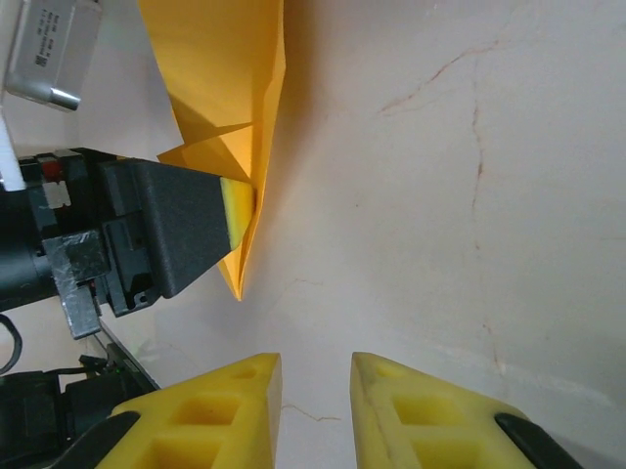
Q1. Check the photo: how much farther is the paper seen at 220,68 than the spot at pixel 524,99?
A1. 2.5 inches.

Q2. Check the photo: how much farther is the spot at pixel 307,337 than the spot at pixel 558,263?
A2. 3.4 inches.

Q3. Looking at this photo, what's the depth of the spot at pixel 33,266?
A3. 5.8 inches.

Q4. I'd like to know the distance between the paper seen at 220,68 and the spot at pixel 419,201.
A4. 4.1 inches.

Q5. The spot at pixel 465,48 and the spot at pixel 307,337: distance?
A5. 5.3 inches.

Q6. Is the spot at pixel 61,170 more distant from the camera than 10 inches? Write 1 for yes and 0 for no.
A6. 0

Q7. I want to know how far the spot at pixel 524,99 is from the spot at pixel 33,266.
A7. 7.0 inches.

